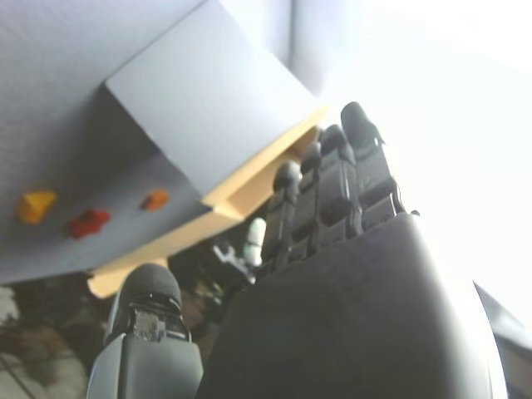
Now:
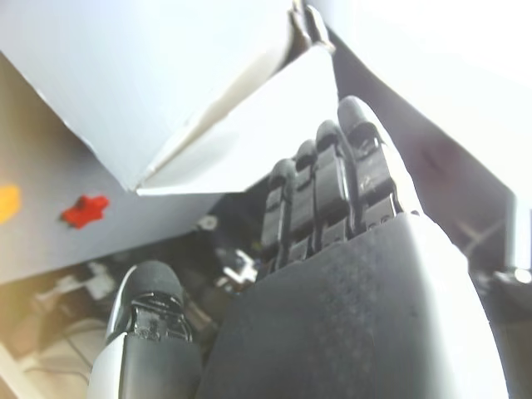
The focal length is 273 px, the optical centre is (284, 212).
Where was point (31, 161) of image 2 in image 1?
[74, 174]
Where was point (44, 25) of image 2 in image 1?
[159, 91]
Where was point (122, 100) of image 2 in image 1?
[216, 149]
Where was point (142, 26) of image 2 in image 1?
[235, 110]
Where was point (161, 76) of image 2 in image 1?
[245, 140]
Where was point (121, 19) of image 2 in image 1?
[221, 102]
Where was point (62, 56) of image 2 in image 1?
[172, 114]
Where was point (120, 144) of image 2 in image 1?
[210, 175]
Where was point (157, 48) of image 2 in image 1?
[244, 124]
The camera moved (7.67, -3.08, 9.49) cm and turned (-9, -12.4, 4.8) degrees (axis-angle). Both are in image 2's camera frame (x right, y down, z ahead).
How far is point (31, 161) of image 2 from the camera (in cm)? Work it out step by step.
Match in image 1: (74, 174)
Lens distortion: small
Without the rotation = (74, 174) rotated by (9, 12.4, -4.8) degrees = (148, 151)
Shift in x = 148 - 31 = 117 px
Pixels from centre = 148 - 284 = -136 px
Depth = (focal length * move right - pixels from centre * move ahead) / shift = (273 * 7.67 - (-136) * 9.49) / 117 = (2093.91 - (-1290.64)) / 117 = 3384.55 / 117 = 28.9 cm
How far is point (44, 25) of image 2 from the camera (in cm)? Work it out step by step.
Match in image 1: (159, 91)
Lens distortion: too large to triangulate
Depth ≈ 16.5 cm
